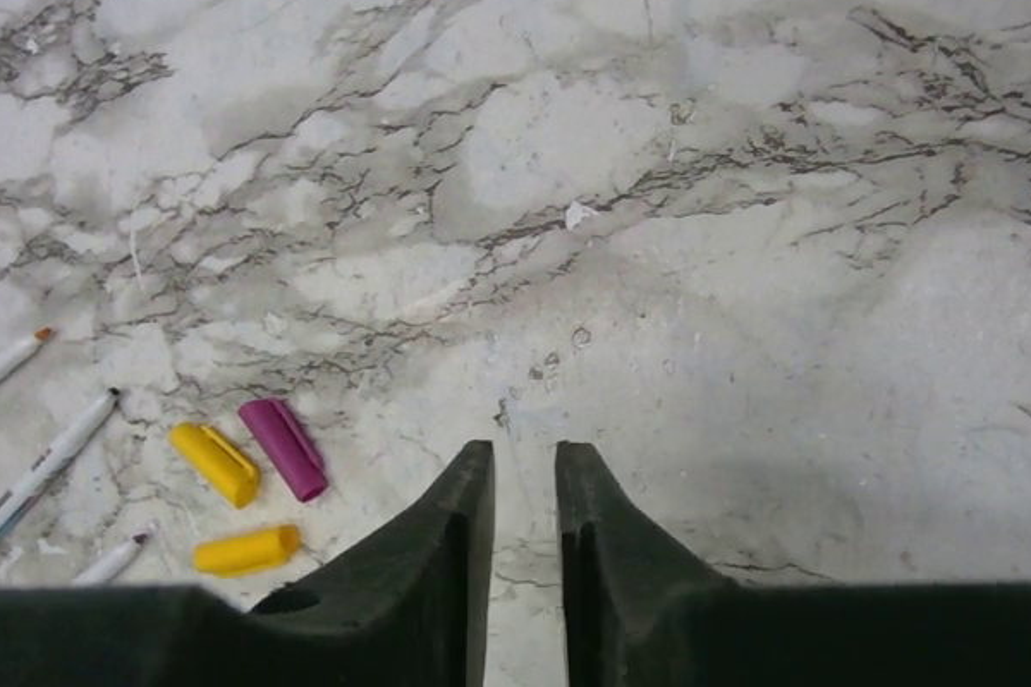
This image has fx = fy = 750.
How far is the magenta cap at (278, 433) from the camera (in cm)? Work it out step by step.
True span: about 4.1 cm
Opposite edges: (256, 400), (320, 494)
Span in pixels = sqrt((320 - 256)^2 + (494 - 400)^2) = 114 px
Depth = focal length * true span / span in pixels = 750 * 4.1 / 114 = 27.0 cm
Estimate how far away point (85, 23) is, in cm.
31.7
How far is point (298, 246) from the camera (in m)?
0.269
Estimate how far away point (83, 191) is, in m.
0.315
